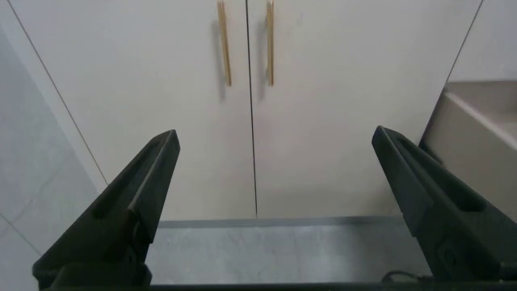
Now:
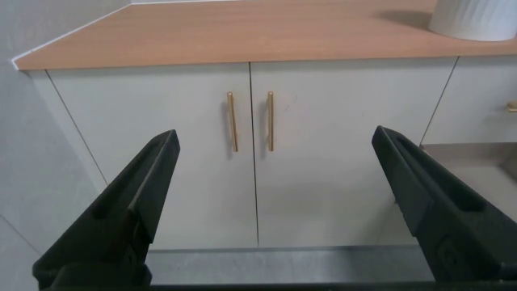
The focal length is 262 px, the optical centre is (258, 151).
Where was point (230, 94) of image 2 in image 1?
[221, 3]
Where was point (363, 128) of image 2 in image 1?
[378, 59]
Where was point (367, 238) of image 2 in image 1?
[379, 207]
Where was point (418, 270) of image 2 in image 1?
hidden
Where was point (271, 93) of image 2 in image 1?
[270, 4]
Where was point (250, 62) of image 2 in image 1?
out of view
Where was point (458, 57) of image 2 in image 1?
out of view
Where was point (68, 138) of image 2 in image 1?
[33, 71]
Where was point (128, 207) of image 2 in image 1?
on the gripper
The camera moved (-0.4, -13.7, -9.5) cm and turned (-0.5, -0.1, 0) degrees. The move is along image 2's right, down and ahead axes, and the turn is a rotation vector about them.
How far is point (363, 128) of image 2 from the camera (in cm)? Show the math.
Same point in image 1: (378, 59)
Lens distortion: small
With the camera's turn undone = (378, 59) rotated by (0.5, 0.1, 0) degrees = (379, 56)
Disparity in y = 56 - 128 = -72 px
Pixels from centre = 56 - 151 = -95 px
Depth = (focal length * move down - pixels from centre * move ahead) / disparity = (262 * (-13.7) - (-95) * (-9.5)) / (-72) = (-3589.4 - 902.5) / (-72) = -4491.9 / (-72) = 62.4 cm
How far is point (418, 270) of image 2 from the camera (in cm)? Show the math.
Same point in image 1: hidden, so can't triangulate
Estimated depth: about 94.5 cm
